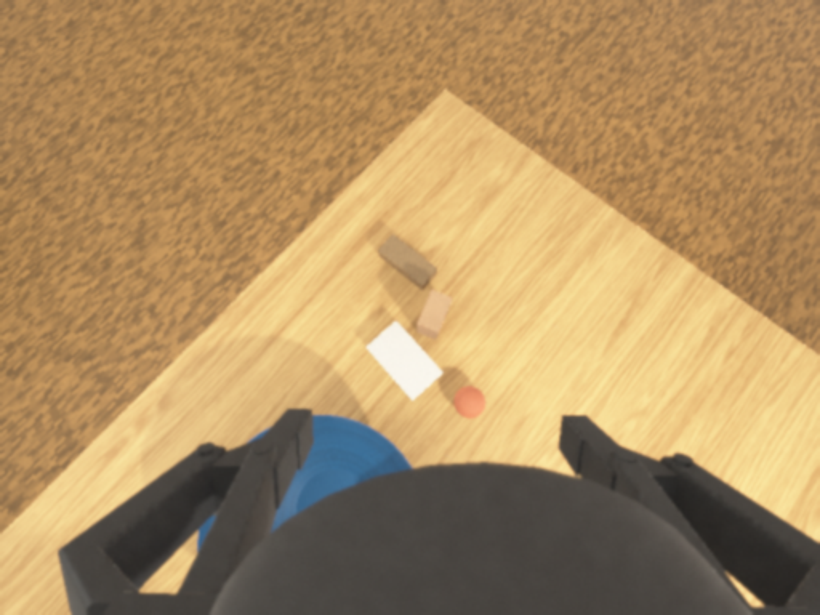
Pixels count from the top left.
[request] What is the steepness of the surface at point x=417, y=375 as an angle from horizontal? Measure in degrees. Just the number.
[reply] 0
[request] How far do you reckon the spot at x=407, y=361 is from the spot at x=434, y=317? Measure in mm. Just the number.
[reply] 62
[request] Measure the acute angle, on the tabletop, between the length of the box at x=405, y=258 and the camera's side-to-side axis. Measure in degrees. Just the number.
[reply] 40
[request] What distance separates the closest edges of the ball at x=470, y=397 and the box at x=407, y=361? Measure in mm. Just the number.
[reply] 25
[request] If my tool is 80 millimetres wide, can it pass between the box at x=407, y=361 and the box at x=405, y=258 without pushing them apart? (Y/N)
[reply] N
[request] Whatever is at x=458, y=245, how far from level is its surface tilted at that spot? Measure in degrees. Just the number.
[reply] 0
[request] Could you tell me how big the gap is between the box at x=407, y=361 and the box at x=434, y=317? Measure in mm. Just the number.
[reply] 11
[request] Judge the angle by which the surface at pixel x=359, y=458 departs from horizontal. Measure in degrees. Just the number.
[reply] 40
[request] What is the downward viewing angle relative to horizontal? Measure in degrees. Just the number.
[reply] 77
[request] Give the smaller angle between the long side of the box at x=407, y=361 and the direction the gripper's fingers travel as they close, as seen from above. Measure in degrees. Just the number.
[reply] 47
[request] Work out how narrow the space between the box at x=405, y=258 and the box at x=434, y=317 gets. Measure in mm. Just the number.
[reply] 17
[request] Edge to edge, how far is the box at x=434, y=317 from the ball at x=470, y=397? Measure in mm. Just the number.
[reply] 62
